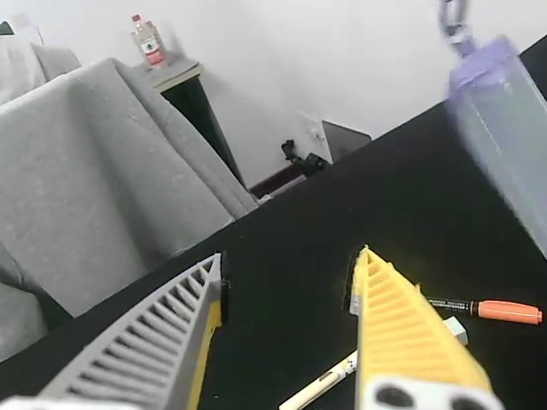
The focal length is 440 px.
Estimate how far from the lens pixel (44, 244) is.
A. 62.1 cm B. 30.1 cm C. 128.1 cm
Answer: A.
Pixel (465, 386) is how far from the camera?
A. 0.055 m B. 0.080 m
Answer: B.
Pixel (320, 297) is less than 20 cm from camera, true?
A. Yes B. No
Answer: B.
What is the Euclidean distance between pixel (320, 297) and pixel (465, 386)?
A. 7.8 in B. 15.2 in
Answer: B.
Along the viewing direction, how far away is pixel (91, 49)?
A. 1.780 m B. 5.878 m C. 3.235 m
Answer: A.
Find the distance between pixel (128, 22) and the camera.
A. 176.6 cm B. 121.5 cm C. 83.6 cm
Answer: A.
